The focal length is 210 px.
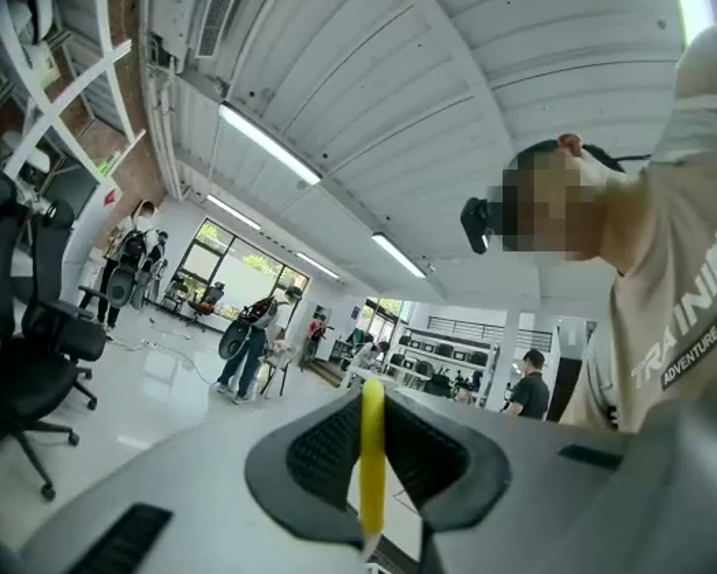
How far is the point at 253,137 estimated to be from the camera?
5.219 ft

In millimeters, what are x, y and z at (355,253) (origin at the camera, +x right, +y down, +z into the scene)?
(-60, -690, 4197)

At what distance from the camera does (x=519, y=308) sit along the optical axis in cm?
313.8

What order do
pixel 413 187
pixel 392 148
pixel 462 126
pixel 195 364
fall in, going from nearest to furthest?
pixel 462 126 → pixel 392 148 → pixel 413 187 → pixel 195 364

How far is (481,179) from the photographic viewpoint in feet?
5.321

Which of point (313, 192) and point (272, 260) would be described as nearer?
point (313, 192)

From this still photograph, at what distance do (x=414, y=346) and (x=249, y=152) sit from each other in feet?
13.954

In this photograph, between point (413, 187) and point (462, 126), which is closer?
point (462, 126)

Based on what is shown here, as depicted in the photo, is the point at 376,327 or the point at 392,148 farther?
the point at 376,327

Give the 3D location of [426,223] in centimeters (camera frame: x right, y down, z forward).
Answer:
(89.3, -84.1, 255.9)

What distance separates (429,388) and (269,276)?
4960 mm

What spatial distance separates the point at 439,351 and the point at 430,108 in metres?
3.543

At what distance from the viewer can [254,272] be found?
215.26 inches

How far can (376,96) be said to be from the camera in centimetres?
128.4

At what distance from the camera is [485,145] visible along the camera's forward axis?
130.7 centimetres

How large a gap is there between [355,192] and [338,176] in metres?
0.295

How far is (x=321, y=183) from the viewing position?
2.326 m

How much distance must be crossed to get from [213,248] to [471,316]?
7.605 m

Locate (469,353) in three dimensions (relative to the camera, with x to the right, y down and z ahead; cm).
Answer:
(185.6, 112.6, 311.1)

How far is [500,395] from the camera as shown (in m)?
2.745

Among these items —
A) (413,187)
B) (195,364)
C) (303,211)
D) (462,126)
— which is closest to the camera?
(462,126)

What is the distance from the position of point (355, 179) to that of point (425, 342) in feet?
10.166

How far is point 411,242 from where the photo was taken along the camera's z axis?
10.240 ft
